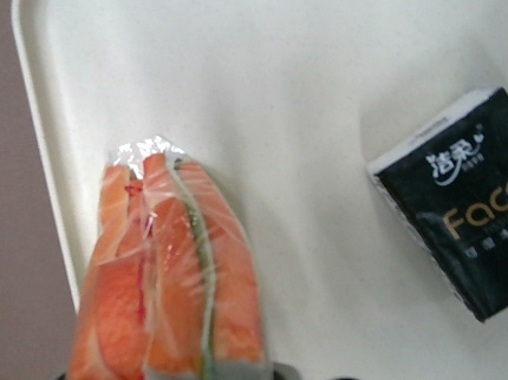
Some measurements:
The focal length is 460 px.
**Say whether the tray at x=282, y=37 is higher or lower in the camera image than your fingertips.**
higher

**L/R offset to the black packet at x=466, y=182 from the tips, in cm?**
10.0 to the right

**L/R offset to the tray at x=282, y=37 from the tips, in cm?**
3.8 to the right

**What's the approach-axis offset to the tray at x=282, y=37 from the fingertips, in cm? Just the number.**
4.5

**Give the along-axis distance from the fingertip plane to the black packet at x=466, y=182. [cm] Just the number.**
1.3

